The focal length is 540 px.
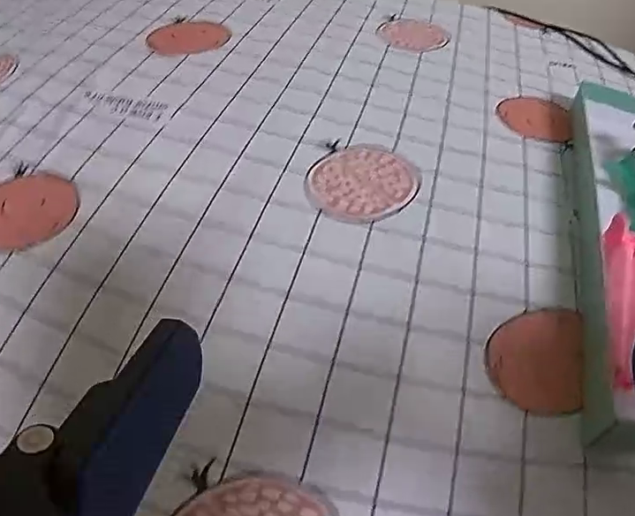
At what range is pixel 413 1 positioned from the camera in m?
0.504

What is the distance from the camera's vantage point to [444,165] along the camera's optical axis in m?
0.333

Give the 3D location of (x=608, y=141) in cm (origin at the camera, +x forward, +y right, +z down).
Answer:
(36.3, 22.1, -8.5)

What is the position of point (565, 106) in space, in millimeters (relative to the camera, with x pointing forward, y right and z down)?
(398, 202, -122)

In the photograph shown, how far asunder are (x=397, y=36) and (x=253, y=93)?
160 millimetres

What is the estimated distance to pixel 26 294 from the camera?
241mm

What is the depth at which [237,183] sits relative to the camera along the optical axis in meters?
0.306

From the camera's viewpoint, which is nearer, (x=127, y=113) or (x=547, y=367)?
(x=547, y=367)

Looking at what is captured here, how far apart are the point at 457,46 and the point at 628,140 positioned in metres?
0.176

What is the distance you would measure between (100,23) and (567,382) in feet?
1.467

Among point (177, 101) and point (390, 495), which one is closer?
point (390, 495)

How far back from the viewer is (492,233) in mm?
296

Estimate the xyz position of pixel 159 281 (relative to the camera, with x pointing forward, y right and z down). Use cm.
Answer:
(25.6, -7.7, 1.3)

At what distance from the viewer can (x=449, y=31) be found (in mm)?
464

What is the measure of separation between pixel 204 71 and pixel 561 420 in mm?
328

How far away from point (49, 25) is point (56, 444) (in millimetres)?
455

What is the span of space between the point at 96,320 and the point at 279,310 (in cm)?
8.7

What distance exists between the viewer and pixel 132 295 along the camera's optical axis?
9.82 inches

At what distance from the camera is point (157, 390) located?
99 mm

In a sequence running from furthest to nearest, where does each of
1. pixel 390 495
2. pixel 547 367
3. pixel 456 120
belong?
1. pixel 456 120
2. pixel 547 367
3. pixel 390 495

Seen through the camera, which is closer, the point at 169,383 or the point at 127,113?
the point at 169,383

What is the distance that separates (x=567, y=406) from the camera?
0.739 ft

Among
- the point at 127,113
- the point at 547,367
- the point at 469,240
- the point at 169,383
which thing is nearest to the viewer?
the point at 169,383
